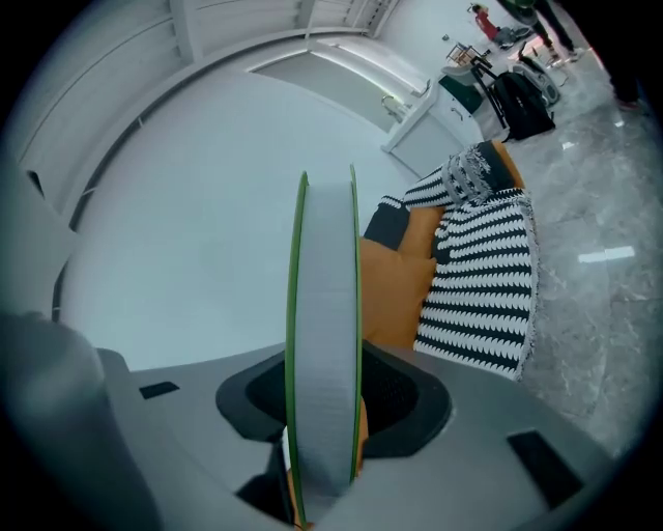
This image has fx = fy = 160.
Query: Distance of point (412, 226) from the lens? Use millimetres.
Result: ~748 millimetres.
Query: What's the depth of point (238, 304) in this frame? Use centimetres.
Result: ~67.2 centimetres.
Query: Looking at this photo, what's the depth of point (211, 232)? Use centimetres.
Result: ~66.3 centimetres.
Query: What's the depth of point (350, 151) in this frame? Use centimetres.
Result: ~91.8 centimetres.
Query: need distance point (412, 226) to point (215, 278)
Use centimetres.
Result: ~101.5 centimetres.
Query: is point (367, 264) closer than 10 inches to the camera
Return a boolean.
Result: False
